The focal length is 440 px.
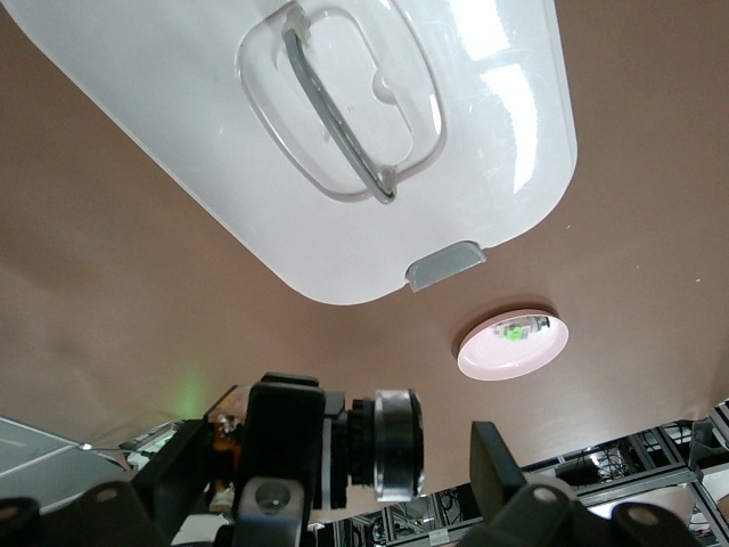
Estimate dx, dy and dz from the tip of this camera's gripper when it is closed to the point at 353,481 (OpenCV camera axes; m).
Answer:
(0.005, 0.006, -0.017)

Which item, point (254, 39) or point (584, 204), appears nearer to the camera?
point (254, 39)

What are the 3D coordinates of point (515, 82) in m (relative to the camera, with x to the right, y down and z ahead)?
(0.084, -0.112, 0.251)

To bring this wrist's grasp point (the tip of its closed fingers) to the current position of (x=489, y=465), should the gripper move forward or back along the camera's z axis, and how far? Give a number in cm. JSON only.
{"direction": "back", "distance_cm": 3.7}

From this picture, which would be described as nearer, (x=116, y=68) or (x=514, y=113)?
(x=116, y=68)

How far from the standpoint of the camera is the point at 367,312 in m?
0.627

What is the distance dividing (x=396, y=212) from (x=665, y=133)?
36.1 cm

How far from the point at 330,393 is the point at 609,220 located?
0.526m

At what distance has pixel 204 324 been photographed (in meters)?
0.600

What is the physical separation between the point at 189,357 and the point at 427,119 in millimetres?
531

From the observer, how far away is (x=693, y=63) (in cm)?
42.0

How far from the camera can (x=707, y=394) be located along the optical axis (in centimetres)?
100.2

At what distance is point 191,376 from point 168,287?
0.666 ft

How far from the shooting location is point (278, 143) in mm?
263

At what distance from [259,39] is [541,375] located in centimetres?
78.0

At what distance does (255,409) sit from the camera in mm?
140

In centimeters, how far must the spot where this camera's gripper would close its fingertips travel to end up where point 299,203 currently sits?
17.6

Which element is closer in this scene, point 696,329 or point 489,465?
point 489,465

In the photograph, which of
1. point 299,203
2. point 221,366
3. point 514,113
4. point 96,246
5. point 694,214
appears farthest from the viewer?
point 221,366

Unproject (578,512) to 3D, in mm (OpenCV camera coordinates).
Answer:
(49, 55, 103)

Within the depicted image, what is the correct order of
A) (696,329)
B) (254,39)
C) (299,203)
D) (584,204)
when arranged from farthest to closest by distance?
(696,329) > (584,204) > (299,203) > (254,39)

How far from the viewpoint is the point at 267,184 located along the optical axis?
0.282 meters

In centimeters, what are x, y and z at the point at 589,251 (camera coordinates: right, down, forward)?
(29.9, -3.7, 59.4)

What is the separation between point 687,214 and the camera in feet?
1.864

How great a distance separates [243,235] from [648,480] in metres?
1.887

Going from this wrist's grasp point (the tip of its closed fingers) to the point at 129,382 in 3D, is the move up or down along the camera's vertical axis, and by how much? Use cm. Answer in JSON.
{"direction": "down", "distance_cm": 9.8}

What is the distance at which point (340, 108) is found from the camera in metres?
0.251
